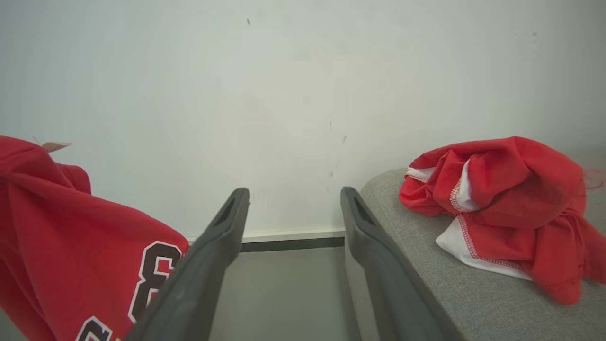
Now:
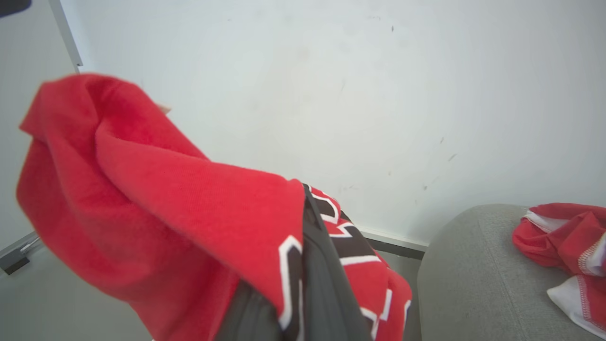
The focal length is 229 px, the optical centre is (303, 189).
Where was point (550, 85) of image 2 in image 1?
[405, 51]
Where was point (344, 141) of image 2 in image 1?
[238, 146]
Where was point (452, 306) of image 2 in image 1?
[367, 284]
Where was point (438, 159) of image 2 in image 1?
[332, 143]
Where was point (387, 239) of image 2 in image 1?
[317, 235]
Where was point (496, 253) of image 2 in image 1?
[391, 217]
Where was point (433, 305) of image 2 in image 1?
[357, 288]
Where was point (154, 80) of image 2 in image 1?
out of view
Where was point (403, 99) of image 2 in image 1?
[280, 90]
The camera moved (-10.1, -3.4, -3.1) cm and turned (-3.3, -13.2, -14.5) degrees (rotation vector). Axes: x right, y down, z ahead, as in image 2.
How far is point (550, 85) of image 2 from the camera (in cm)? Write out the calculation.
Match in image 1: (405, 51)
Lens distortion: too large to triangulate
Depth by eye ≈ 40.1 cm
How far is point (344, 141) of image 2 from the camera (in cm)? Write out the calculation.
Match in image 1: (238, 146)
Lens distortion: small
Without the rotation = (238, 146) rotated by (3.3, 13.2, 14.5) degrees = (305, 126)
Parallax in x = 305 - 344 = -39 px
Pixels from centre = 305 - 303 = 2 px
Depth = (focal length × move right - pixels from centre × move ahead) / parallax = (229 × (-10.1) - 2 × (-3.1)) / (-39) = (-2312.9 - (-6.2)) / (-39) = -2306.7 / (-39) = 59.1 cm
